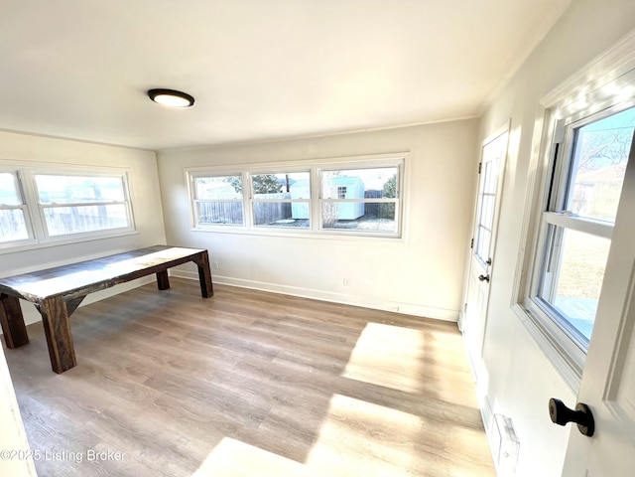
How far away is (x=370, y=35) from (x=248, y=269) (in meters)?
3.64

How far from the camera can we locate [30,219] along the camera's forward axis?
322 cm

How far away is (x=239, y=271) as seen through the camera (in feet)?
14.3

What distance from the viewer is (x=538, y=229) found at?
1292 mm

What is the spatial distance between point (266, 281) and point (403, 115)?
9.88 ft

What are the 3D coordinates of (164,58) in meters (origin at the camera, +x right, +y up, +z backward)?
(-0.87, 1.02, -1.46)

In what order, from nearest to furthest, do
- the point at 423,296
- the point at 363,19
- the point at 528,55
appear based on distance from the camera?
the point at 363,19
the point at 528,55
the point at 423,296

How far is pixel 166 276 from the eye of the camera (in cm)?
430

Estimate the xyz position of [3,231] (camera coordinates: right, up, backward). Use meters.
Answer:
(-3.69, 0.09, -3.03)

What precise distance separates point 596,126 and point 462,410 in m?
1.91

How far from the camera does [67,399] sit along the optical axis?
6.60ft

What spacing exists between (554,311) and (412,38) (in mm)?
1471

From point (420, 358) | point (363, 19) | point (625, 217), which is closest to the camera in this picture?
point (625, 217)

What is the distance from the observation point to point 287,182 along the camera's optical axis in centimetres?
379

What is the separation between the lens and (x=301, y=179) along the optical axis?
145 inches

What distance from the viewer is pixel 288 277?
3.99 metres

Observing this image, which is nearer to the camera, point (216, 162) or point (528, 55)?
point (528, 55)

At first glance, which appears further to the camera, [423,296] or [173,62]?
[423,296]

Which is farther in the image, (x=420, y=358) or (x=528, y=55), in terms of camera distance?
(x=420, y=358)

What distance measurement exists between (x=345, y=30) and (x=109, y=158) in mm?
4280

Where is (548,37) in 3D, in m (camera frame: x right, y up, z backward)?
(1.11, 0.97, -1.24)

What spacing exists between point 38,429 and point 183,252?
7.76 feet

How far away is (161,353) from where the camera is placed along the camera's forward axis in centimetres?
259
